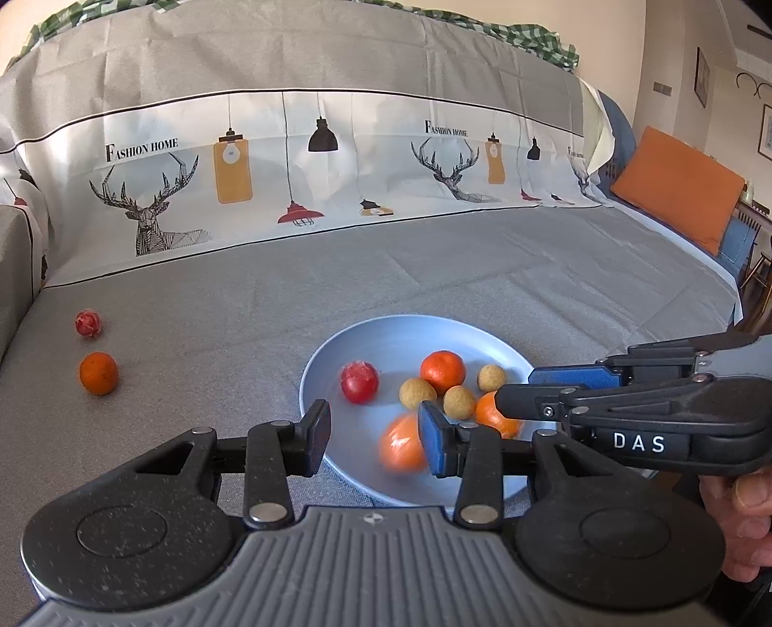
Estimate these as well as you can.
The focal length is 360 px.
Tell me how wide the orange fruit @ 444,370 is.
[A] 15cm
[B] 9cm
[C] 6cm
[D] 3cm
D
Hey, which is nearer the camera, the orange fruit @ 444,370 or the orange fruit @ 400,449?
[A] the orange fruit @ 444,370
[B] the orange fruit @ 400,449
B
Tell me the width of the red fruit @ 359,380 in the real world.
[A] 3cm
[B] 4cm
A
